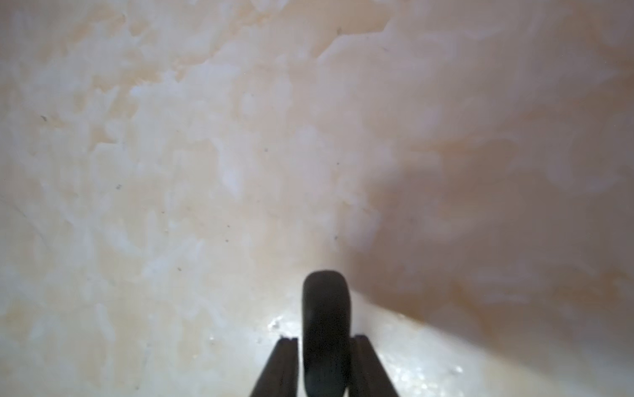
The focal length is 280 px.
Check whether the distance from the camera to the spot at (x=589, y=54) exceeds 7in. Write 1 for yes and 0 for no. 0
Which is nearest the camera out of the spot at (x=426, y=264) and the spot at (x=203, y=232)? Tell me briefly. Looks like the spot at (x=426, y=264).
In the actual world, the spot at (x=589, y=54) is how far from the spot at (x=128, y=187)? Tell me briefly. approx 8.0in
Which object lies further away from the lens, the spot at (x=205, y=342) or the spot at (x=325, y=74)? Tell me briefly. The spot at (x=205, y=342) is farther.
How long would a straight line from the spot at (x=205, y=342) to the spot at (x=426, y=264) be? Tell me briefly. It comes to 4.6in.
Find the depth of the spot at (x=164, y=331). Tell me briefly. It's roughly 6.2in from the lens.
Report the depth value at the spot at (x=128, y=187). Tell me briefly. I'd estimate 6.3in.
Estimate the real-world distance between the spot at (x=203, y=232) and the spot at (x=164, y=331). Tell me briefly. Close to 2.5in.
